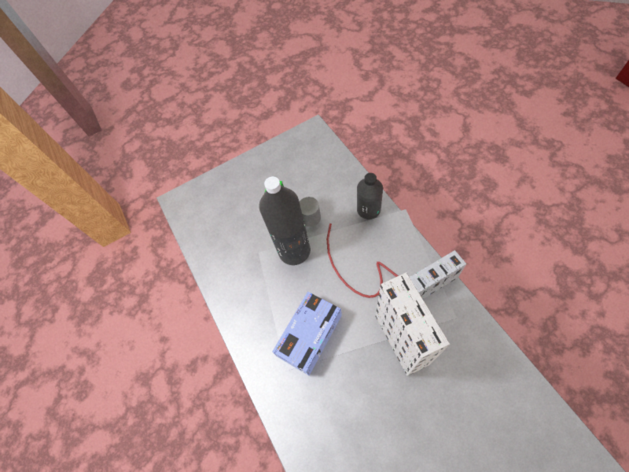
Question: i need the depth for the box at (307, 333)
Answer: Around 0.87 meters

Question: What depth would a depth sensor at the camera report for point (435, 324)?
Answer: Around 0.69 meters

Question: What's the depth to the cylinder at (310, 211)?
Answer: Around 1.02 meters

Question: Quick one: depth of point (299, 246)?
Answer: Around 0.94 meters

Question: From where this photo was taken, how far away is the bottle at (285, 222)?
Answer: Around 0.82 meters

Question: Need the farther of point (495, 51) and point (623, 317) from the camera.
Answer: Point (495, 51)

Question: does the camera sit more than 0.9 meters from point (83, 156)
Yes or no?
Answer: Yes

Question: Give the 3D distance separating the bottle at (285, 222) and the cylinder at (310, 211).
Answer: Around 0.21 meters

